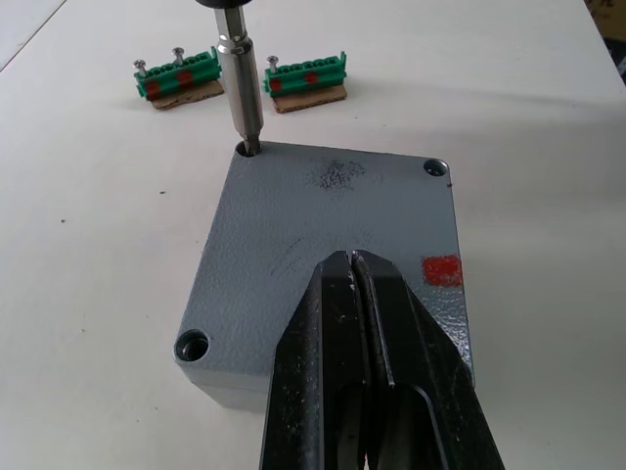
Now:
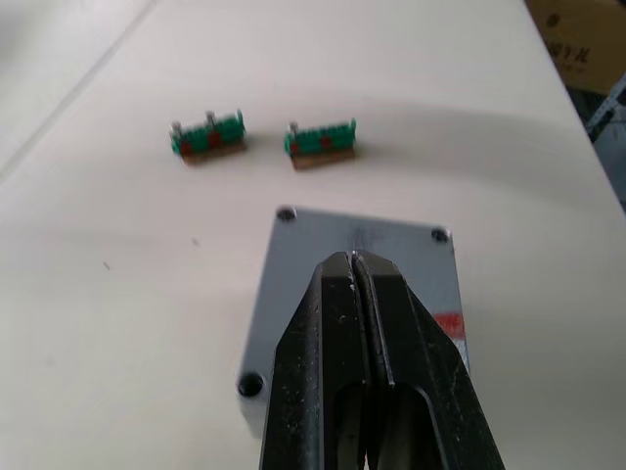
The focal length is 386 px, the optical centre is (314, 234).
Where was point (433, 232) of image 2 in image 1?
[426, 167]
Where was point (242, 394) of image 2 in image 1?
[181, 358]
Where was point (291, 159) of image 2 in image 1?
[274, 100]
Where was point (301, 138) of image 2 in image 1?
[283, 73]
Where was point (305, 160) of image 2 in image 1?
[289, 100]
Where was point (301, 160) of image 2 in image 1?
[285, 101]
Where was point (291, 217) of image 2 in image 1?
[255, 153]
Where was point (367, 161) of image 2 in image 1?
[359, 99]
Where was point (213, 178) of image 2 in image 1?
[185, 123]
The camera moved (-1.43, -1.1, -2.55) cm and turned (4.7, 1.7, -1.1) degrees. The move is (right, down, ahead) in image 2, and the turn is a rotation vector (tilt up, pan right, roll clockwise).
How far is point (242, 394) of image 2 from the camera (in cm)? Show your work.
Same point in image 1: (181, 358)
Lens distortion: small
With the camera's turn undone = (181, 358) rotated by (-4.7, -1.7, 1.1) degrees = (161, 393)
Parallax in x = 161 − 242 = -81 px
Pixels from centre = 161 − 314 = -153 px
Depth = (focal length × move right − pixels from centre × move ahead) ÷ parallax = (386 × (-1.43) − (-153) × (-2.55)) ÷ (-81) = (-551.98 − 390.15) ÷ (-81) = -942.13 ÷ (-81) = 11.6 cm
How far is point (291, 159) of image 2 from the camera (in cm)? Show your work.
Same point in image 1: (274, 100)
Lens distortion: small
With the camera's turn undone = (274, 100) rotated by (-4.7, -1.7, 1.1) degrees = (266, 133)
Parallax in y = 133 − 159 = -26 px
Pixels from centre = 133 − 234 = -101 px
Depth = (focal length × move down − pixels from centre × move ahead) ÷ parallax = (386 × (-1.1) − (-101) × (-2.55)) ÷ (-26) = (-424.6 − 257.55) ÷ (-26) = -682.15 ÷ (-26) = 26.2 cm
